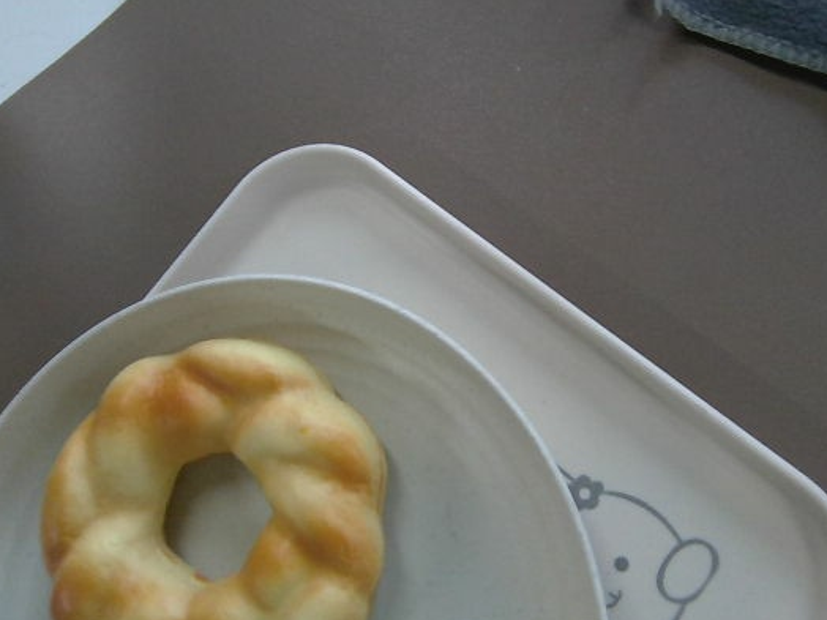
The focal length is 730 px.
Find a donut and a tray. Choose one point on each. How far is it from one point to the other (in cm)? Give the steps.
Donut: pixel (248, 399), depth ≈ 18.9 cm
Tray: pixel (725, 551), depth ≈ 19.7 cm
Gap in the image plane ≈ 13.3 cm
Depth gap = 19.7 - 18.9 = 0.8 cm
Distance = √(gap in the image plane² + depth gap²) = √(13.3² + 0.8²) = 13.3 cm
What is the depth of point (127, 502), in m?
0.194
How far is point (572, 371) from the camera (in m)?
0.217
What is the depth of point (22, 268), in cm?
27.1
